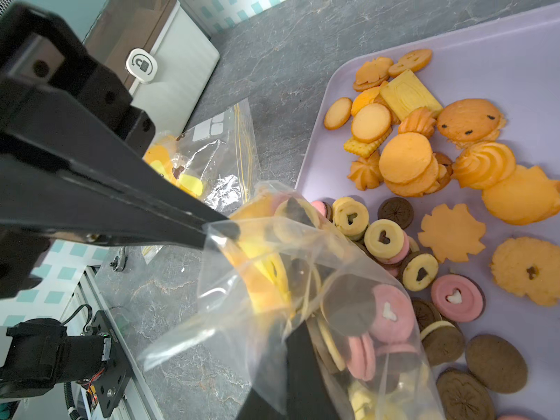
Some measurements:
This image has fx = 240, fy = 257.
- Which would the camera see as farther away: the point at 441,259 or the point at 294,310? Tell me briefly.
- I'd go with the point at 441,259.
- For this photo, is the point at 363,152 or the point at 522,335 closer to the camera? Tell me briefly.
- It looks like the point at 522,335 is nearer.
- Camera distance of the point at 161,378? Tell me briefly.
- It's 343 millimeters away.
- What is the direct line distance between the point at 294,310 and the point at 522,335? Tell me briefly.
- 174 millimeters
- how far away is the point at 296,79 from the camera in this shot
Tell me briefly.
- The depth is 387 millimeters.
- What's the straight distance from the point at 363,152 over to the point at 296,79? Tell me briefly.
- I'd say 213 millimeters.
